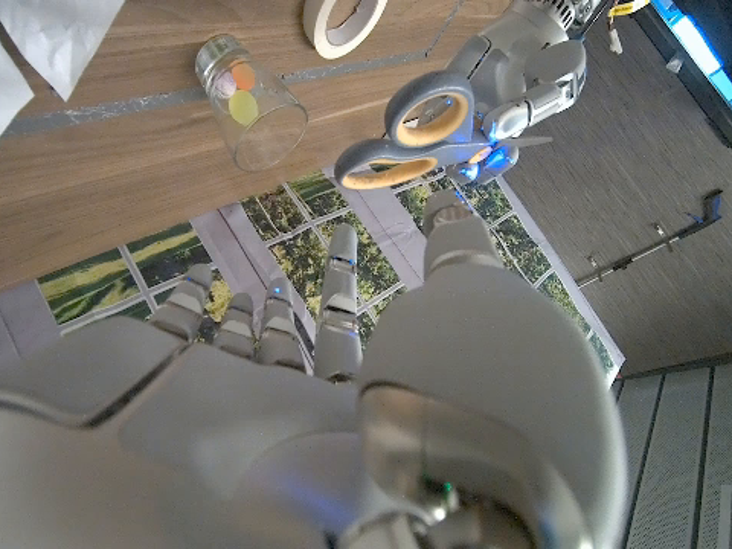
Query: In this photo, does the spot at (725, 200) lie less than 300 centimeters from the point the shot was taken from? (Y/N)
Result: Y
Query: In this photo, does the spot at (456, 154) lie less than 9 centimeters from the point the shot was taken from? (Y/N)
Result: N
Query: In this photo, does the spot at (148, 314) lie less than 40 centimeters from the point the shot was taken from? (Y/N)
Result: N
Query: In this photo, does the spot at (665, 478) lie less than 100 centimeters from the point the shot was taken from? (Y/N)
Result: N
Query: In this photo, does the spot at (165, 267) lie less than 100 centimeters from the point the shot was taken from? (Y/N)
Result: Y
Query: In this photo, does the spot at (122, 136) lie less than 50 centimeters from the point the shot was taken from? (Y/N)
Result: Y
